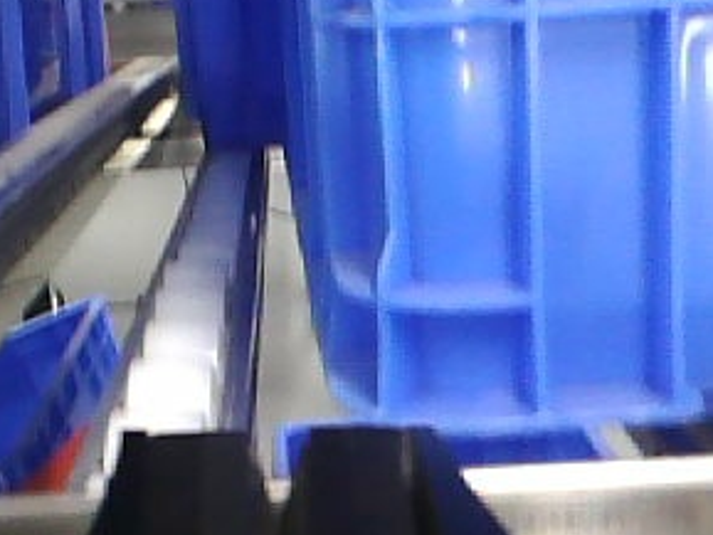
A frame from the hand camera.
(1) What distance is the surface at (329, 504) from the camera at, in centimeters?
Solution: 10.2
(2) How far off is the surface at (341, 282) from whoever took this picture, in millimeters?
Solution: 286
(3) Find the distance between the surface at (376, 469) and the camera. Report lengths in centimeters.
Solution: 10.8
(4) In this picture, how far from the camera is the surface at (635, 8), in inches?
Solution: 10.0
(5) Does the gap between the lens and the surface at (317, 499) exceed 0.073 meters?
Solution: yes
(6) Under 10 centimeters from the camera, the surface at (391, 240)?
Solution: no
